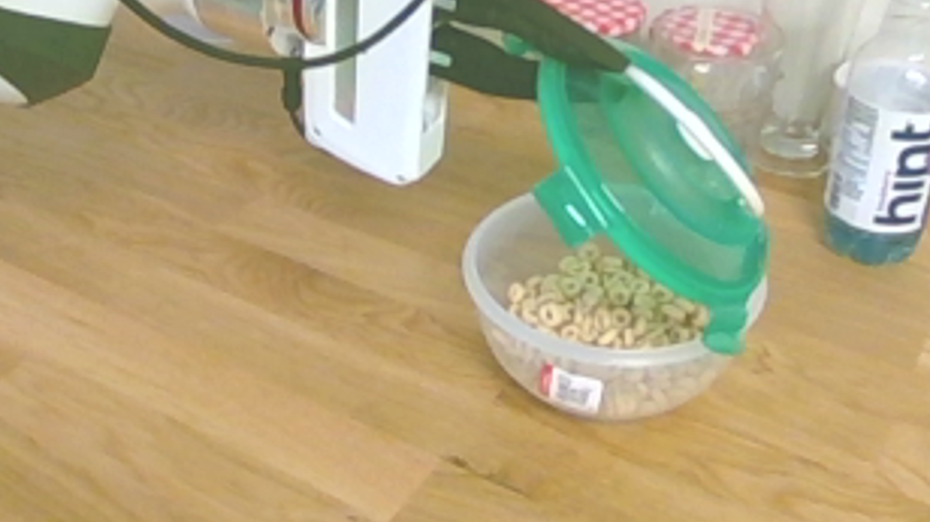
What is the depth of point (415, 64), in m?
0.605
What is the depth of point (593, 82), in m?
0.567
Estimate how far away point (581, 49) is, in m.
0.561
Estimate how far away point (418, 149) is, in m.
0.640
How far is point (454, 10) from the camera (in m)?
0.584
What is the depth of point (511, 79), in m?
0.589
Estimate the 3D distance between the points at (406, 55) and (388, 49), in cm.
1.1
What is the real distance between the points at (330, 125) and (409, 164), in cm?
5.0
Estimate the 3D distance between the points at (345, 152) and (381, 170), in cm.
2.4
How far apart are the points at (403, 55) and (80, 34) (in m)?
0.158
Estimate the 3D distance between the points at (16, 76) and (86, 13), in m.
0.043
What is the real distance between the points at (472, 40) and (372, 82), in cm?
6.2
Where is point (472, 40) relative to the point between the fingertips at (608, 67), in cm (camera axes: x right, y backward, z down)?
-6.6, -2.1, -1.5
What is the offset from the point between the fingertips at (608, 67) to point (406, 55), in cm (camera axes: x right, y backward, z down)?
-10.0, -3.0, -0.8
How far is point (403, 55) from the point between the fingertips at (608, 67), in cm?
10.6
